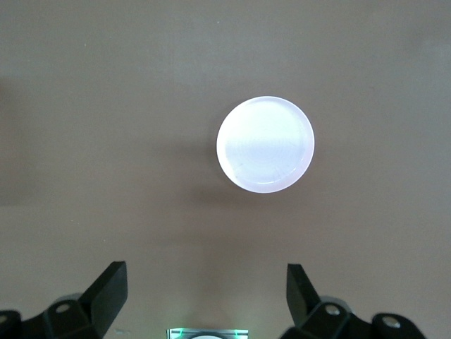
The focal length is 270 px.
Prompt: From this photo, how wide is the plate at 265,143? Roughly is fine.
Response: About 18 cm.

